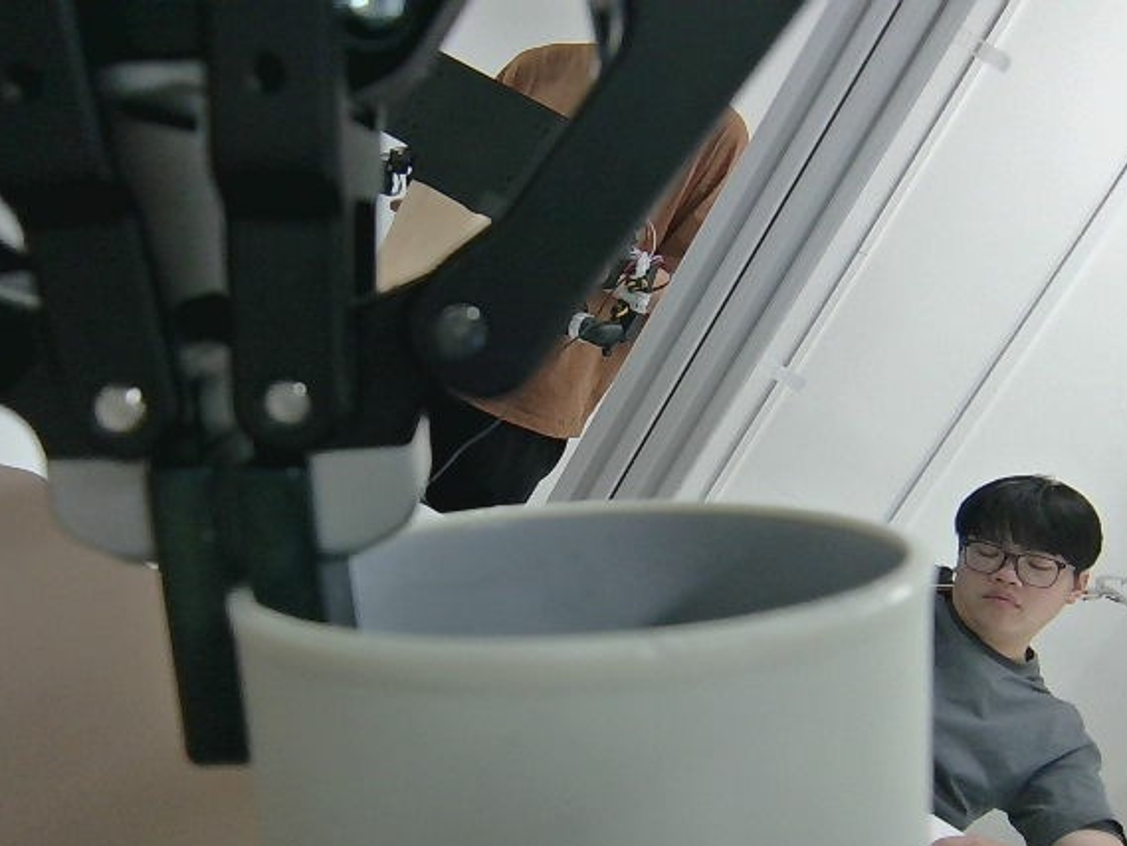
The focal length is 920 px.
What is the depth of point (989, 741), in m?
1.327
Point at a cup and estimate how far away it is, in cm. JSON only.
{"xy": [599, 724], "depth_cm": 8.2}
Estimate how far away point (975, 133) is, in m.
2.144
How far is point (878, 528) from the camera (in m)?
0.130
